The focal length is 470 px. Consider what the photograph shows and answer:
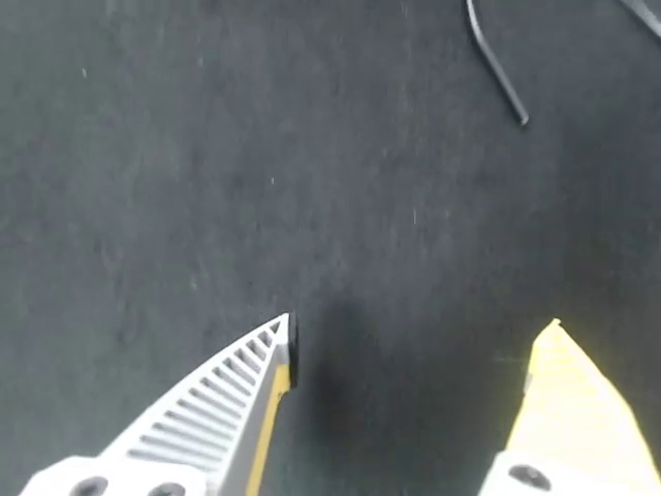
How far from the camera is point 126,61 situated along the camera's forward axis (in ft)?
0.513

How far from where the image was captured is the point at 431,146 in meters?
0.150

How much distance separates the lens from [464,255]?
0.144 m

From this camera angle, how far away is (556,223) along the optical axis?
145mm

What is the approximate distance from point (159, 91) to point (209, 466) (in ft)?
0.394

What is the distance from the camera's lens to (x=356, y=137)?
15.1cm

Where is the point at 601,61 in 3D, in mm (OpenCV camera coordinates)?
(92, -59, 154)

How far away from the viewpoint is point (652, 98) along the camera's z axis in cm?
15.1

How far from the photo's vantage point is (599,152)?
0.487 ft

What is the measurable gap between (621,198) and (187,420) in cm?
14.0

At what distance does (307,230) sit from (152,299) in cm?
5.2

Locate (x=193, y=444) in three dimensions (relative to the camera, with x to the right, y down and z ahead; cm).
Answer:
(-2.2, 3.5, 8.2)

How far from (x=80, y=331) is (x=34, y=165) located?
5.6cm

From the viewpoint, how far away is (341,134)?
0.495ft

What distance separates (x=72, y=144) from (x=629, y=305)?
180mm

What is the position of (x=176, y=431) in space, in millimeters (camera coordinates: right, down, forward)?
(-26, 34, 85)

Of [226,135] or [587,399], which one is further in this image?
[226,135]

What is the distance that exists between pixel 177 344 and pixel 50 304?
4.1 cm

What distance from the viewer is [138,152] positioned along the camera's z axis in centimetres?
15.1

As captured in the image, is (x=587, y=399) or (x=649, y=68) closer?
(x=587, y=399)

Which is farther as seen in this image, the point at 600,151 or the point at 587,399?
the point at 600,151
